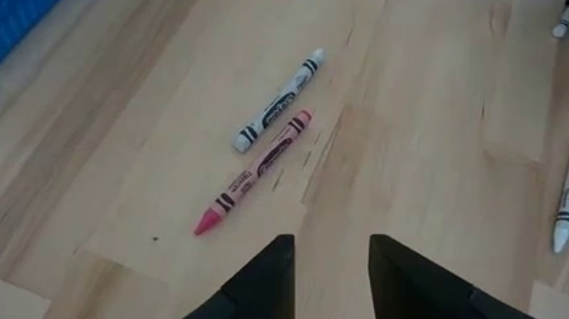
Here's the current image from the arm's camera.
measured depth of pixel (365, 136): 10.1 inches
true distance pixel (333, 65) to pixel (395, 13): 2.7 inches
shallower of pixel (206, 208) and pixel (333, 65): pixel (206, 208)
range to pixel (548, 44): 12.6 inches
